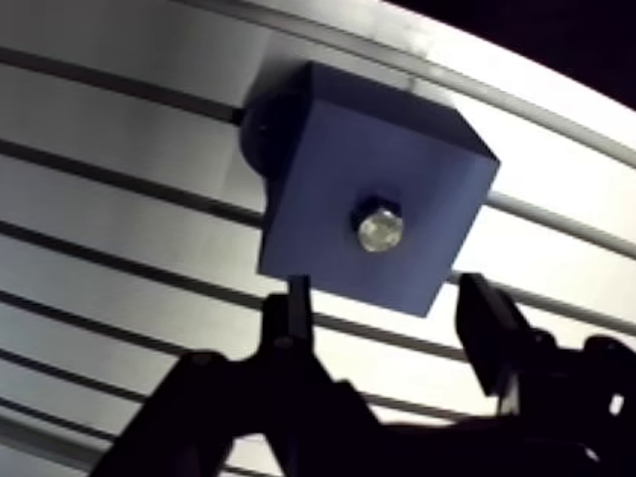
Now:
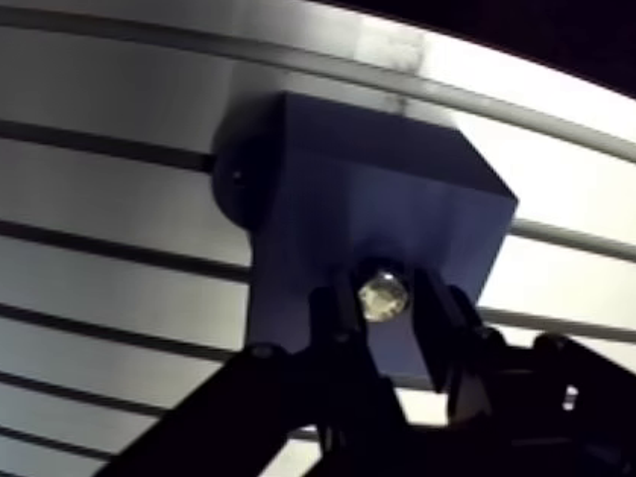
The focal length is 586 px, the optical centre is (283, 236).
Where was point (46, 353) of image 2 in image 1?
[64, 281]
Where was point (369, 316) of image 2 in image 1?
[367, 251]
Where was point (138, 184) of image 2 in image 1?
[172, 129]
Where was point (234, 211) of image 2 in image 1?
[256, 161]
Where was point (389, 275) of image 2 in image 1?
[387, 212]
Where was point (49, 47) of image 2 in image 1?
[106, 0]
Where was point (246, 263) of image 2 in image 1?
[261, 210]
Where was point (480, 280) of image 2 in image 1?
[464, 233]
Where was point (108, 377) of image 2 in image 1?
[119, 308]
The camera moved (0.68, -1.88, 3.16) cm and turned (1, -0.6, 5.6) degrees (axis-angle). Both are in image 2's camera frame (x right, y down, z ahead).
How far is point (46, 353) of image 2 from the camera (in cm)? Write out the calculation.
Match in image 1: (64, 281)
Lens distortion: too large to triangulate
Depth ≈ 29.0 cm
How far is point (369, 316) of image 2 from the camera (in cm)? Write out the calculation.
Match in image 1: (367, 251)
Lens distortion: small
With the camera's turn undone = (367, 251) rotated by (-1, 0.6, -5.6) degrees = (375, 253)
Shift in y = 253 - 316 = -63 px
Pixels from centre = 253 - 236 = 17 px
Depth = (focal length * move down - pixels from centre * move ahead) / shift = (586 * (-1.88) - 17 * 3.16) / (-63) = (-1101.68 - 53.72) / (-63) = -1155.4 / (-63) = 18.3 cm
